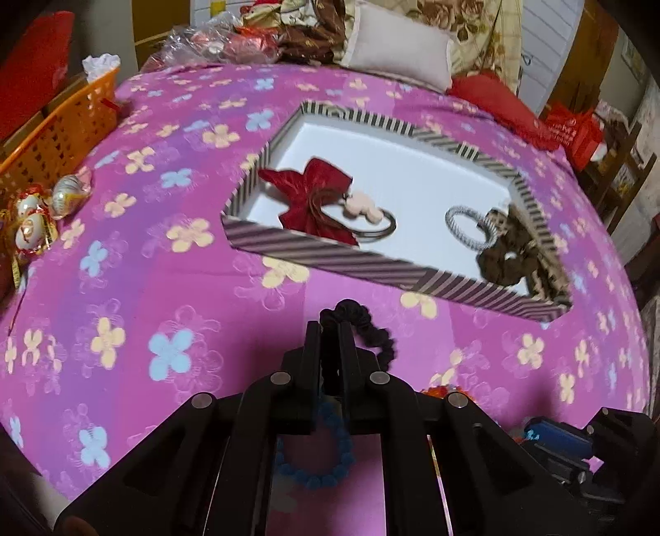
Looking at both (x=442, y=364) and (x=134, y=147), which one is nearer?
(x=442, y=364)

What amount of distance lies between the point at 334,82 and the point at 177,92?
0.34 m

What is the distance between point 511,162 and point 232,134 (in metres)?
0.51

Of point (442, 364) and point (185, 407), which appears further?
point (442, 364)

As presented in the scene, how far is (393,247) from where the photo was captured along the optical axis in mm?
210

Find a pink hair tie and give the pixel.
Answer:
(362, 208)

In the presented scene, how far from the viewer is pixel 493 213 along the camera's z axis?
255 millimetres

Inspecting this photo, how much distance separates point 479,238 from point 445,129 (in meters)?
0.28

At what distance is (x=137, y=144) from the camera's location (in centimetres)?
26.1

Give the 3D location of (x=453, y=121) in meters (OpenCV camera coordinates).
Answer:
(0.266, -0.311, 0.419)

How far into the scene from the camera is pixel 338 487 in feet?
0.37

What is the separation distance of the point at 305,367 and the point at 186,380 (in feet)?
0.34

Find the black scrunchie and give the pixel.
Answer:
[371,326]

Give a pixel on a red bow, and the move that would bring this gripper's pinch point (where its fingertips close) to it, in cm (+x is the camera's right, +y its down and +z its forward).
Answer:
(313, 198), offset (-1.0, -9.0, 6.2)

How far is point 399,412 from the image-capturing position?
6.2 centimetres

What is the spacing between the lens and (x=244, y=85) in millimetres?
387

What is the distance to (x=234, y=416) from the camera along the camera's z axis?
6.5 centimetres

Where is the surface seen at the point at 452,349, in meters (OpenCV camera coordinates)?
(0.095, 0.060, 0.169)

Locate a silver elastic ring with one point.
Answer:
(470, 227)

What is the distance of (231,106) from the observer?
33.1cm

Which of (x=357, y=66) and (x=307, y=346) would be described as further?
(x=357, y=66)
